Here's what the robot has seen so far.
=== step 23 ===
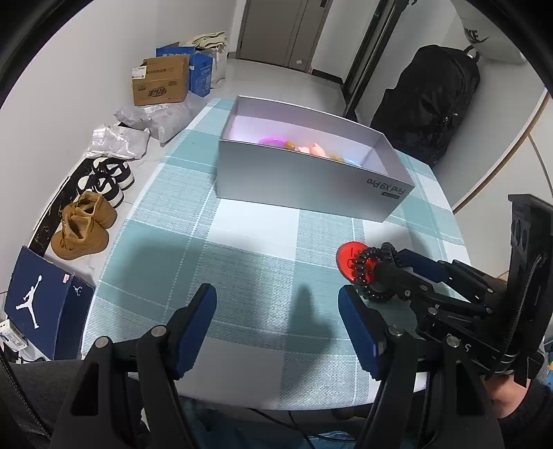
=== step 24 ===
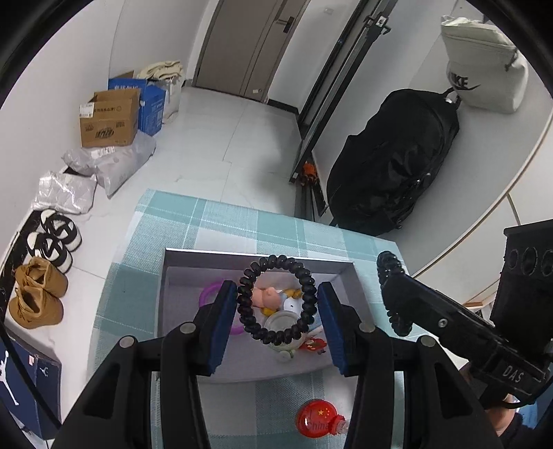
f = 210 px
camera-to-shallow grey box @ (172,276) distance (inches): 6.8
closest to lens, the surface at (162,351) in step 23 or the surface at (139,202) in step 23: surface at (162,351) in step 23
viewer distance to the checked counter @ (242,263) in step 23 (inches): 6.3
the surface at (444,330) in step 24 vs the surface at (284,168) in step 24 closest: surface at (444,330) in step 24
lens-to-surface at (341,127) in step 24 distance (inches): 39.5
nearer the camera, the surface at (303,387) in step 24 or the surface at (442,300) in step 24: surface at (442,300) in step 24
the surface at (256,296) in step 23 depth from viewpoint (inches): 5.9
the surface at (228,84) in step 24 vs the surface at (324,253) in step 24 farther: surface at (228,84) in step 24
